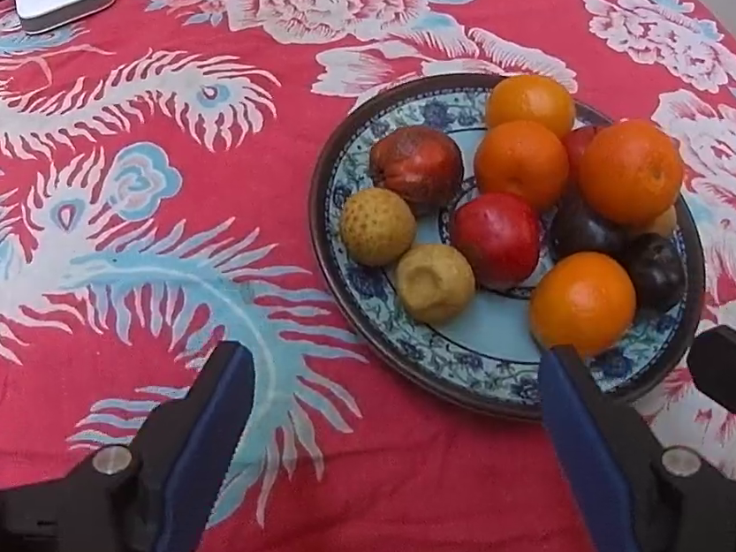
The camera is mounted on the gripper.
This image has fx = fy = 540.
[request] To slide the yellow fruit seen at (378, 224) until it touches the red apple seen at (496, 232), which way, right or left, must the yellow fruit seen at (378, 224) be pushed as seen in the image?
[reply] right
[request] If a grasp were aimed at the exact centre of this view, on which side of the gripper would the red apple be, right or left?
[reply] right
